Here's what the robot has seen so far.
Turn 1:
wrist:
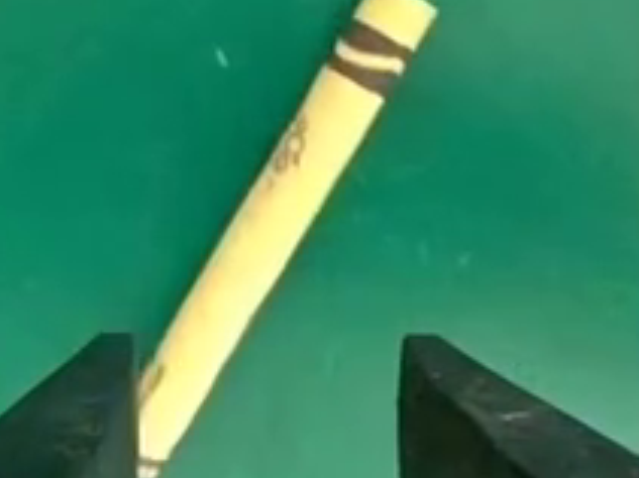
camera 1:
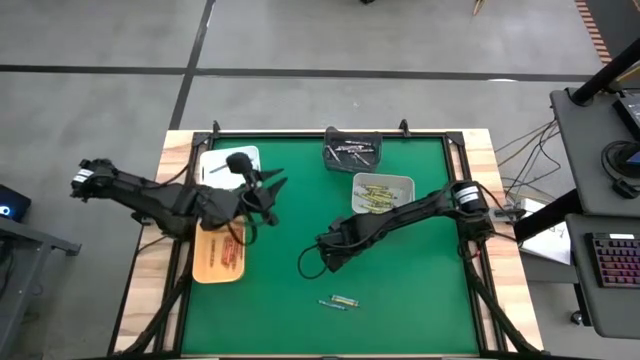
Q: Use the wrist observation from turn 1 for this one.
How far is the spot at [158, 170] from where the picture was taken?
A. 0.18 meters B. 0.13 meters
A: B. 0.13 meters
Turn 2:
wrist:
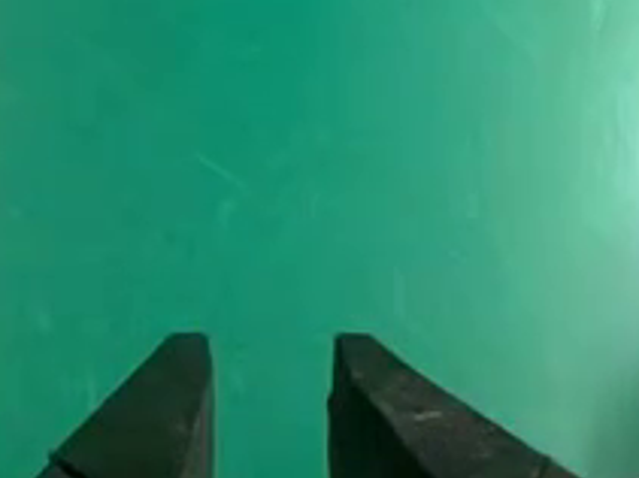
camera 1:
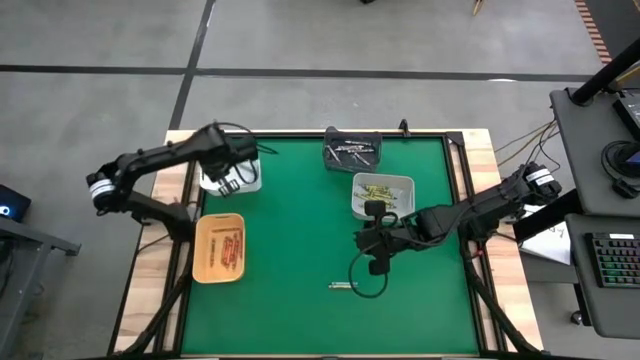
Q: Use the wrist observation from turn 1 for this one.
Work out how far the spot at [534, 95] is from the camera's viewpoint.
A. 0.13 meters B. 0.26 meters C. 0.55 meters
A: A. 0.13 meters
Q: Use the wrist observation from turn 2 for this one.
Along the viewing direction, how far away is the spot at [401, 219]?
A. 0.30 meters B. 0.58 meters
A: A. 0.30 meters
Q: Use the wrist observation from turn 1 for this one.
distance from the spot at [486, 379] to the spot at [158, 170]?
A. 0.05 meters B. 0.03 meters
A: A. 0.05 meters
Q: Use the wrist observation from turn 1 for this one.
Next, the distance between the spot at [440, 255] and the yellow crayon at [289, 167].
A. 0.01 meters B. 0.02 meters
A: B. 0.02 meters
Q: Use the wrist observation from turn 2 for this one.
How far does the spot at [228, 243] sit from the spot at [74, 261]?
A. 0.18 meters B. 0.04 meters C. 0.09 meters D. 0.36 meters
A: B. 0.04 meters
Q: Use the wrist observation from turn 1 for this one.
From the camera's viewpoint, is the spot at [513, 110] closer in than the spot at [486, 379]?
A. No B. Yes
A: A. No
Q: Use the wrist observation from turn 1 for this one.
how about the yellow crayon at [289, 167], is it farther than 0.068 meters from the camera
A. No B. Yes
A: B. Yes
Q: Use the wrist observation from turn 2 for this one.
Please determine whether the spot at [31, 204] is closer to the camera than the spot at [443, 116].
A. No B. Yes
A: B. Yes
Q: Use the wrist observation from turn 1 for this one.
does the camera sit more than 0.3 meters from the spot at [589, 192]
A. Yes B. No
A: B. No
